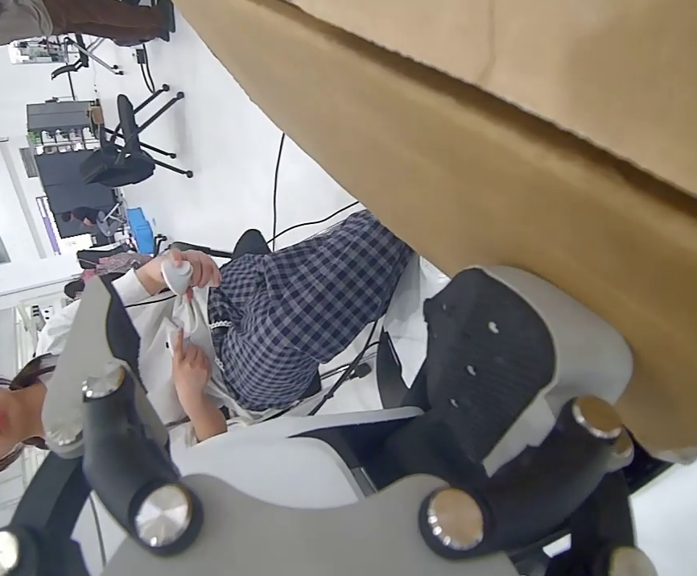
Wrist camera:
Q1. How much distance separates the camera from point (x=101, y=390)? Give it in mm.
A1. roughly 77 millimeters

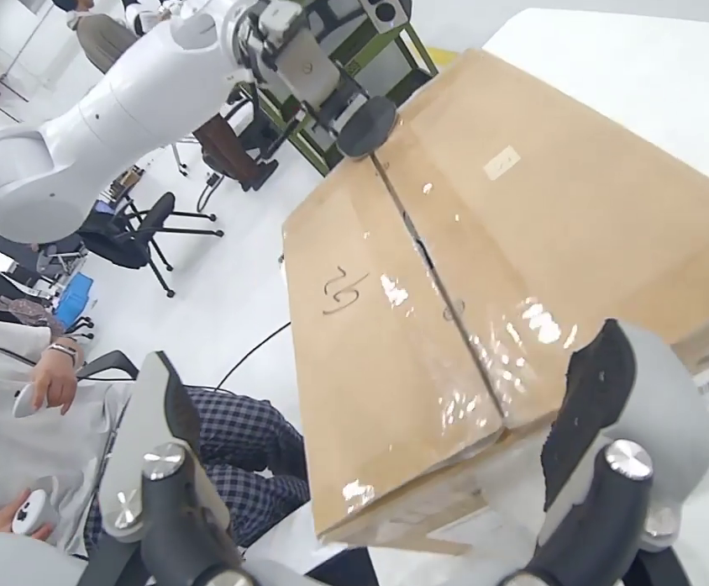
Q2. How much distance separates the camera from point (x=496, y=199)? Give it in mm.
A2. roughly 233 millimeters

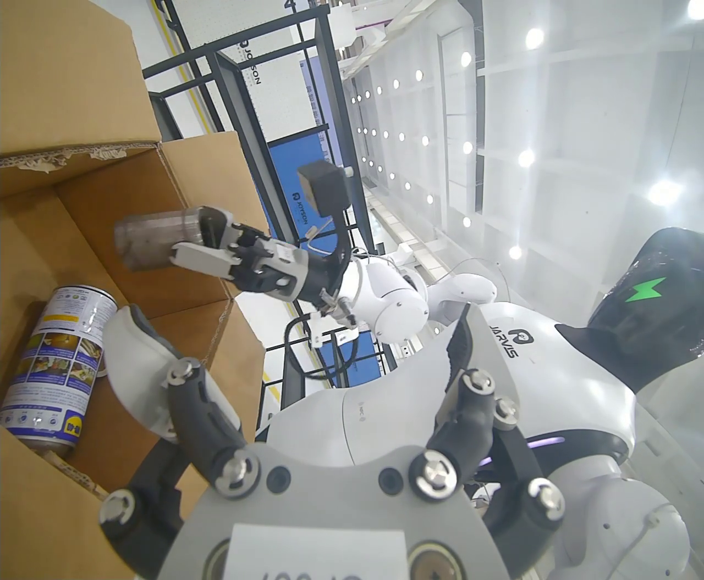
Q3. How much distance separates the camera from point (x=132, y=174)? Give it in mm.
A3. roughly 313 millimeters

